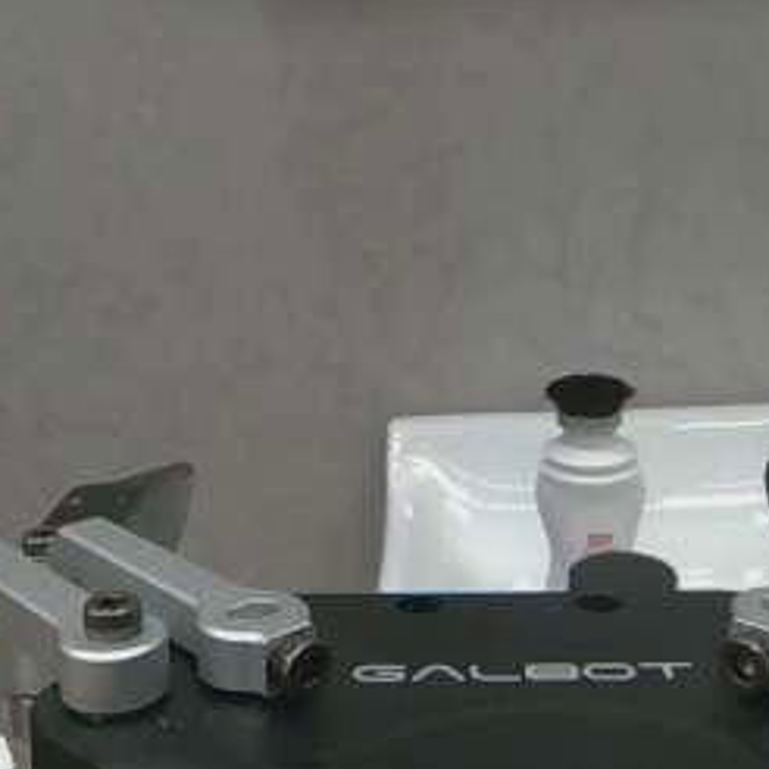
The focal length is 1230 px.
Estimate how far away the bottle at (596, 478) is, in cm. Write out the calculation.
Real span ≈ 4.0 cm
Endpoints: (539, 478), (642, 478)
Apparent span = 642 - 539 = 103 px
Depth = focal length · real span / apparent span = 1230 · 4.0 / 103 = 47.8 cm
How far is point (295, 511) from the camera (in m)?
0.720
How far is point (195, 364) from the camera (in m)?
0.708
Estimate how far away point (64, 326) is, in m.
0.707
